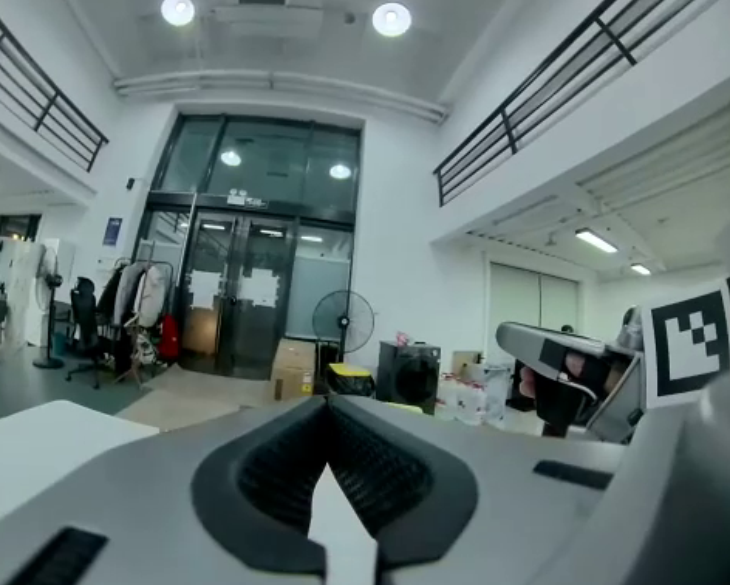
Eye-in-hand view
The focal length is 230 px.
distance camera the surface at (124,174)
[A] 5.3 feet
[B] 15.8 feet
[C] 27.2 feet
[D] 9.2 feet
[D] 9.2 feet
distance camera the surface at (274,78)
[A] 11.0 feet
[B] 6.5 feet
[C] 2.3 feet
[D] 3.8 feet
[A] 11.0 feet
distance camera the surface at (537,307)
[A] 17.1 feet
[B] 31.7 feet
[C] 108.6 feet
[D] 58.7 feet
[A] 17.1 feet
